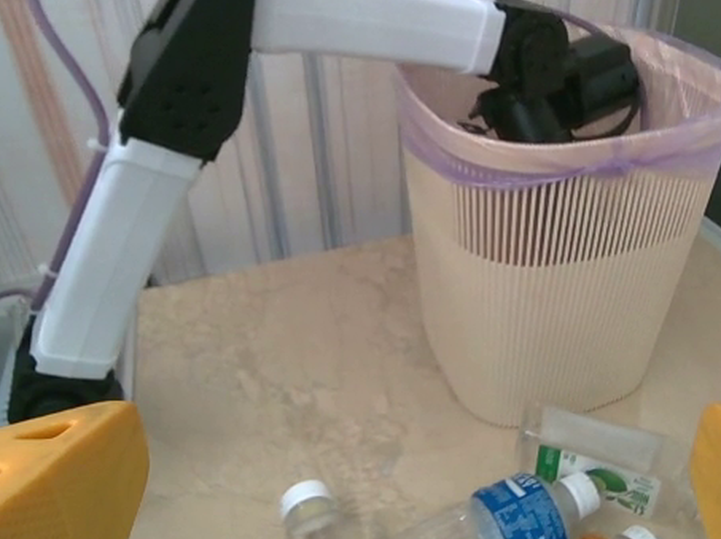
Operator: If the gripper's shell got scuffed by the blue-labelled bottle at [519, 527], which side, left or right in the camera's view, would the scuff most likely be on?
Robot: right
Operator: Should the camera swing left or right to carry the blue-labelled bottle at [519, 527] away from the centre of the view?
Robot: left
